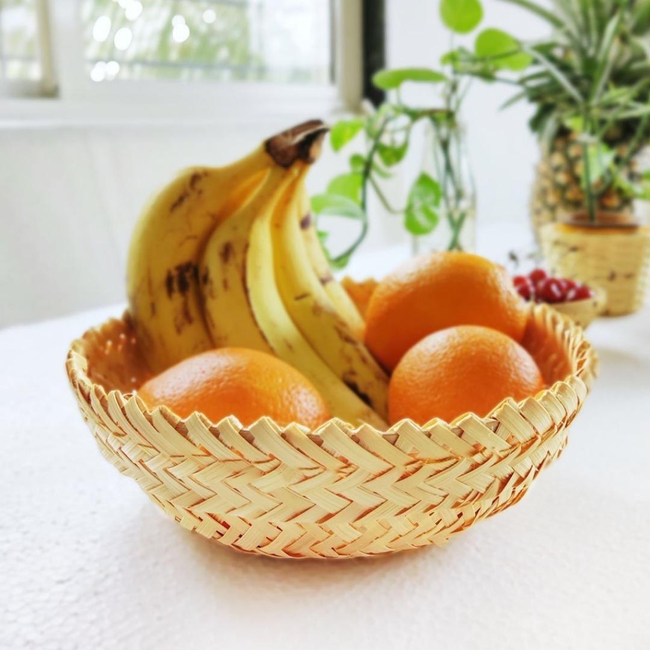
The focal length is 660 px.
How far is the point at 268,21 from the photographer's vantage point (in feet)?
4.95

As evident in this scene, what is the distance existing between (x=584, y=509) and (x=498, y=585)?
0.10 metres

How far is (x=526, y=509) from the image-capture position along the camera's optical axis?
15.5 inches

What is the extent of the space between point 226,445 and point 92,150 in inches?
35.9

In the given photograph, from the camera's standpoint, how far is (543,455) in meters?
0.32

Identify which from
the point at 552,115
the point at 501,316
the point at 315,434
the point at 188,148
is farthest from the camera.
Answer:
the point at 188,148

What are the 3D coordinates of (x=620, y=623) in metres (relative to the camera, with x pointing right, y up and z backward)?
(0.13, -0.13, -0.30)

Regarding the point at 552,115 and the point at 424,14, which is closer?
the point at 552,115

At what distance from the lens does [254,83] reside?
1.46 m

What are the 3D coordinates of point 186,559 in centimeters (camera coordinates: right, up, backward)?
(-7, -12, -35)

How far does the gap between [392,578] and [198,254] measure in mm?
304

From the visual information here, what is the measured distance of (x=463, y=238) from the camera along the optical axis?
898mm

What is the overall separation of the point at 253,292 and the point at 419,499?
10.5 inches

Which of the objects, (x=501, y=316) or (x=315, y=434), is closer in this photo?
(x=315, y=434)

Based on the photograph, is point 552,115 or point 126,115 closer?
point 552,115

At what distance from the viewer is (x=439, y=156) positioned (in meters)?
0.90

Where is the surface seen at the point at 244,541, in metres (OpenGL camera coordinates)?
(-0.04, -0.10, -0.31)

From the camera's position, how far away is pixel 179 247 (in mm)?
513

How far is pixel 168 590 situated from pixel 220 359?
0.40ft

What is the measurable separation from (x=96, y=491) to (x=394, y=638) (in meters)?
0.22

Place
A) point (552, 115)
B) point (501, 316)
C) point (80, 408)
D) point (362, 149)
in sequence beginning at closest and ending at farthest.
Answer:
point (80, 408)
point (501, 316)
point (552, 115)
point (362, 149)

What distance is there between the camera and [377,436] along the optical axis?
0.27m

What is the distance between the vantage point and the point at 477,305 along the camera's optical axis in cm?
47
